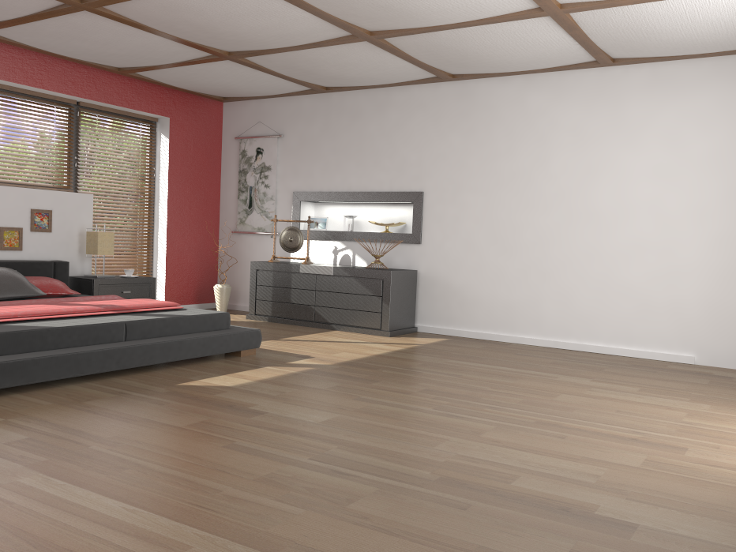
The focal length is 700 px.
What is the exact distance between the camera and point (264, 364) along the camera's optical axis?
4.75 meters

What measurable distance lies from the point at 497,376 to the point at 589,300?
1.73m

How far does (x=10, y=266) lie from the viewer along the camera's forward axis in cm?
585

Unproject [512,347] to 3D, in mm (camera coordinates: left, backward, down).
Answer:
(-1255, -6095, 619)

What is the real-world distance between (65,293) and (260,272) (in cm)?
208

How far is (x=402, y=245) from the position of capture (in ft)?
22.8

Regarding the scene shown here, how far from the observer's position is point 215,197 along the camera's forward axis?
819 centimetres

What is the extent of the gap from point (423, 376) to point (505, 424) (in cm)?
120

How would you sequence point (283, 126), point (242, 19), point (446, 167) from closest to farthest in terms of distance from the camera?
point (242, 19)
point (446, 167)
point (283, 126)

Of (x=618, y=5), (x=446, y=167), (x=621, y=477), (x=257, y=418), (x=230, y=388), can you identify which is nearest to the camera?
(x=621, y=477)

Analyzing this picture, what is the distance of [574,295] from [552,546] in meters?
4.26

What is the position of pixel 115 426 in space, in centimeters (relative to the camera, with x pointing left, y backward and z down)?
(111, -308, 66)

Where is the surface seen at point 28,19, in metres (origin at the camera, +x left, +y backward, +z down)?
(2.45, -5.08, -1.86)

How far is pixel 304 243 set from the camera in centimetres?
761

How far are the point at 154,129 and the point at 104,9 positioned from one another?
9.33 feet

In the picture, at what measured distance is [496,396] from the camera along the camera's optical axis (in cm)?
403

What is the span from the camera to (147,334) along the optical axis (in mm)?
4438

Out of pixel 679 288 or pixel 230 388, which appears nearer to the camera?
pixel 230 388

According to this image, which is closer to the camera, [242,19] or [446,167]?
[242,19]

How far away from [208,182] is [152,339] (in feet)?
13.1

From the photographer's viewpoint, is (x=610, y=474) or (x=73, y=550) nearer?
(x=73, y=550)

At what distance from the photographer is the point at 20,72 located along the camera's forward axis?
6.12m

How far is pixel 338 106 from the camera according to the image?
24.1ft
